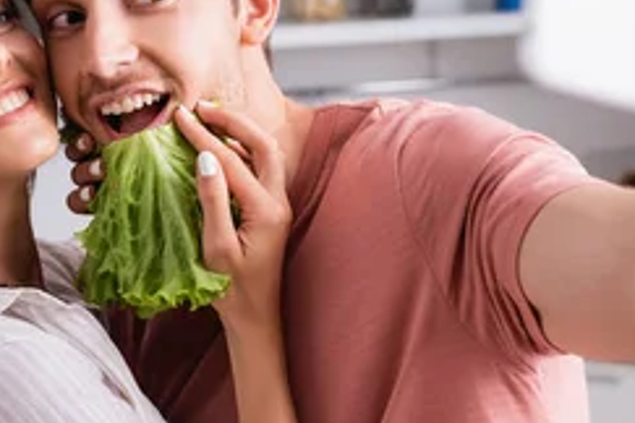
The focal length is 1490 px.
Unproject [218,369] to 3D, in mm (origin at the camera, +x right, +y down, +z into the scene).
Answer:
(-95, 151, 1417)

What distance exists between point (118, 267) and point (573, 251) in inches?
18.5

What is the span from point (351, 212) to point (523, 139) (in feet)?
0.54

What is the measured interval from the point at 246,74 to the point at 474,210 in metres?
0.42

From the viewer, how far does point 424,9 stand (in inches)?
161

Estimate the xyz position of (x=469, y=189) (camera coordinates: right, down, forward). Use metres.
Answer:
(0.12, -0.02, 1.17)

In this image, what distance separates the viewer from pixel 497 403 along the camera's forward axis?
1.21 m

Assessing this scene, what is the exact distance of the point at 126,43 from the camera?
1414 millimetres

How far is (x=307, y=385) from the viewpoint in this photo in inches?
51.9

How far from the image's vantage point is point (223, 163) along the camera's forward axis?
50.1 inches

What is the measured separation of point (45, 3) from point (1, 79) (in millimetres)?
91

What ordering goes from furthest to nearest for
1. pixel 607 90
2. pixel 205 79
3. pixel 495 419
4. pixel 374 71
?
pixel 374 71 > pixel 205 79 > pixel 495 419 > pixel 607 90

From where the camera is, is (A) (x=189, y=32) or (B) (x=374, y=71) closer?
(A) (x=189, y=32)

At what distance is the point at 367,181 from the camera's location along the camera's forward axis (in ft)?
4.16

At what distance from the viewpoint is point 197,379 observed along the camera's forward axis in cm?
143

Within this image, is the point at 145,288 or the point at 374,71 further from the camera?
the point at 374,71

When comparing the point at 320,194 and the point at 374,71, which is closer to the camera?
the point at 320,194

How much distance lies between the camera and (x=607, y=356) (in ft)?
3.45

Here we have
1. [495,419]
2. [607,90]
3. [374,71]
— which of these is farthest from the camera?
[374,71]

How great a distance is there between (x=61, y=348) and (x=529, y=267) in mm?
441

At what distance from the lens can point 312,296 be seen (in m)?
1.31

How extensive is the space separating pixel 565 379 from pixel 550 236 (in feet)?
0.86

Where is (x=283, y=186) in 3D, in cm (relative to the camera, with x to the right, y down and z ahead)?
(-3, -2, 132)
